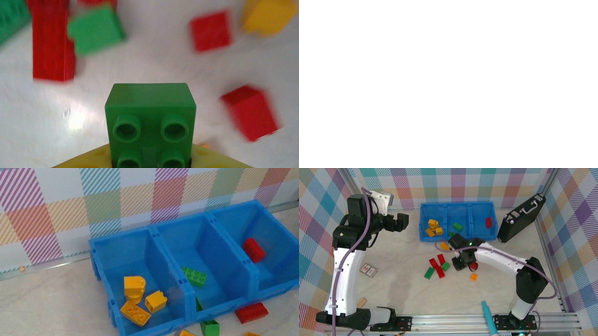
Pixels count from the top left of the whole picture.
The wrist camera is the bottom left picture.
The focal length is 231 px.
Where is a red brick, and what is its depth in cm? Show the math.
Position in the image: (251, 312)
Edge pixels: (237, 317), (265, 308)
Size in the image = √((265 − 237)² + (317 − 308)²) = 29 px
Real size ≈ 6.8 cm
Depth = focal length × real size ÷ size in the image = 231 × 6.8 ÷ 29 = 54.2 cm
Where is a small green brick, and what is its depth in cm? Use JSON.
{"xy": [209, 328], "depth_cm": 49.9}
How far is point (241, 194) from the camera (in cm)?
68.9
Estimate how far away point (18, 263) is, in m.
0.62
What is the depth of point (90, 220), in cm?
58.9
